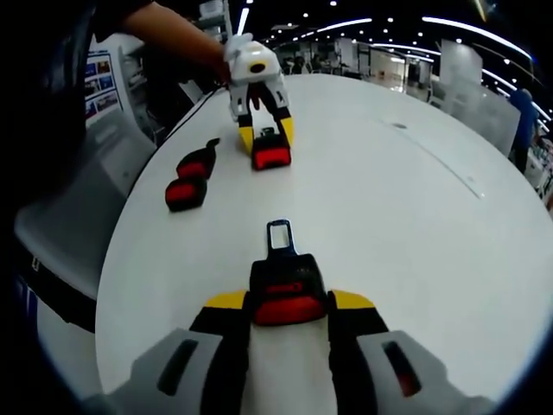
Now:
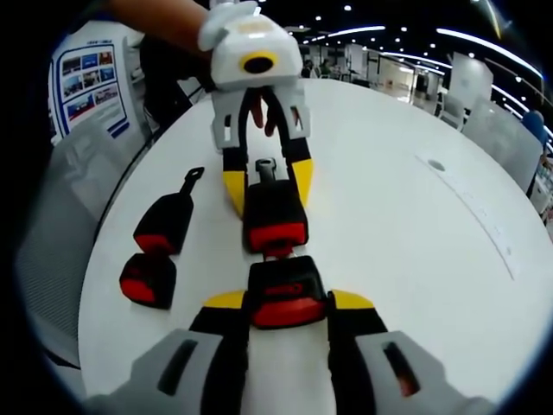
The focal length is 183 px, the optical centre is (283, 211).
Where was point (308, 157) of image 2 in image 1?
[289, 116]
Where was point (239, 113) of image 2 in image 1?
[246, 96]
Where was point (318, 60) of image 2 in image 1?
[308, 55]
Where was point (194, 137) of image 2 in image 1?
[206, 124]
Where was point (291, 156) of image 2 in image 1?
[279, 117]
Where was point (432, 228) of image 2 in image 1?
[386, 157]
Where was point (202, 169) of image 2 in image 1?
[218, 139]
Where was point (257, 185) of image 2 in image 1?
[260, 137]
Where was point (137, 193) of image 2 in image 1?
[165, 161]
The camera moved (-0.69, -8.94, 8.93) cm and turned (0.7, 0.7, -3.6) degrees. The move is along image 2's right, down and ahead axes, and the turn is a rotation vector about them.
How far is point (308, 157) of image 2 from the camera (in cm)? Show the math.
Match in image 1: (289, 116)
Lens distortion: too large to triangulate
Depth by eye ≈ 16.4 cm
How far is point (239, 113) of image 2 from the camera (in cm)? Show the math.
Match in image 1: (246, 96)
Lens distortion: too large to triangulate
Depth by eye ≈ 14.8 cm
